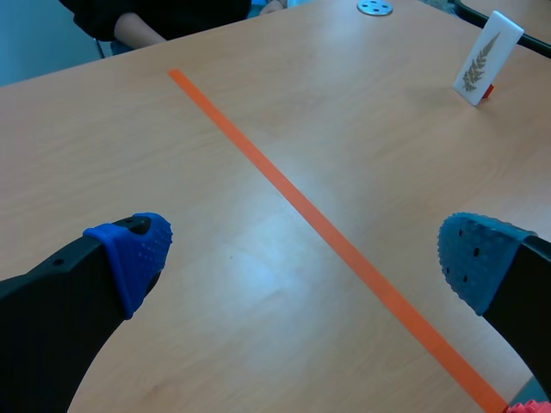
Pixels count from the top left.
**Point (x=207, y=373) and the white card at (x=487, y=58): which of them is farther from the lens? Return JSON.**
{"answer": "white card at (x=487, y=58)"}

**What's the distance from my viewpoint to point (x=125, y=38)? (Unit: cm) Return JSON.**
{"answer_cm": 76.3}

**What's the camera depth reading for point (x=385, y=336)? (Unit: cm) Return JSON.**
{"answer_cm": 29.4}

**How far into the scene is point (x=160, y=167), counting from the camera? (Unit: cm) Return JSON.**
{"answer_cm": 40.1}

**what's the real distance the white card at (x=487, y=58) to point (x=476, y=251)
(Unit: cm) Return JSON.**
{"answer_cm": 47.0}

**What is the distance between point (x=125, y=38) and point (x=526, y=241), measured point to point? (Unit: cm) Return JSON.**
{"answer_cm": 89.2}

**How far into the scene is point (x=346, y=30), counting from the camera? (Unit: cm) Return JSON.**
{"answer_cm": 60.6}

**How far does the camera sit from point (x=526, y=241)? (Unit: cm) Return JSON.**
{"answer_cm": 8.0}

